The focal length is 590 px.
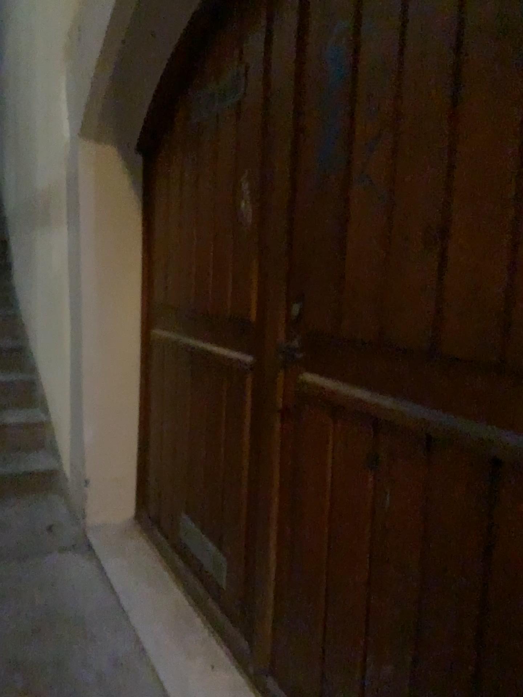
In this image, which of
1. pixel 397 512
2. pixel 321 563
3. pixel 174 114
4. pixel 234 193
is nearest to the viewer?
pixel 397 512

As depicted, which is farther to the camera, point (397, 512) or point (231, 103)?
point (231, 103)

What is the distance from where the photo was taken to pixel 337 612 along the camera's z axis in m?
1.34

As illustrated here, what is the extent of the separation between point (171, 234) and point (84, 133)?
1.85ft

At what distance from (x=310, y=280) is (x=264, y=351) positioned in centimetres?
27

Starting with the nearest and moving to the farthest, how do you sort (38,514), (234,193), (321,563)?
(321,563), (234,193), (38,514)

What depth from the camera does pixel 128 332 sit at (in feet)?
8.43

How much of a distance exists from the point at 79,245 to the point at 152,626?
1.56m

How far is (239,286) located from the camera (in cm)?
179

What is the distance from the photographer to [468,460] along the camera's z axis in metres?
1.00

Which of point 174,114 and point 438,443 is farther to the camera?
point 174,114

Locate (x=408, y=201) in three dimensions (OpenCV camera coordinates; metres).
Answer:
(0.29, -0.27, 1.13)

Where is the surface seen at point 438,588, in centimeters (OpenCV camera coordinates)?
(32, 45, 107)

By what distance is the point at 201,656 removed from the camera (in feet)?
5.94

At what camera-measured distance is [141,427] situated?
106 inches

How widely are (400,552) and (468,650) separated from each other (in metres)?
0.20

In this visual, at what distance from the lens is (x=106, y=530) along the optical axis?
2.61 metres

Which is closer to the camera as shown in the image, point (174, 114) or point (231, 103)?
point (231, 103)

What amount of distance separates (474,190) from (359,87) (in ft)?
1.40

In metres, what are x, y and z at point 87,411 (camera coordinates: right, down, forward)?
(-0.76, 0.31, 2.56)

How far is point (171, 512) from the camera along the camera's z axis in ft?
7.64

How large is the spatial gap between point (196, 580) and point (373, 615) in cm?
101

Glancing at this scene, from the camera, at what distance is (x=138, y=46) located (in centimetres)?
206
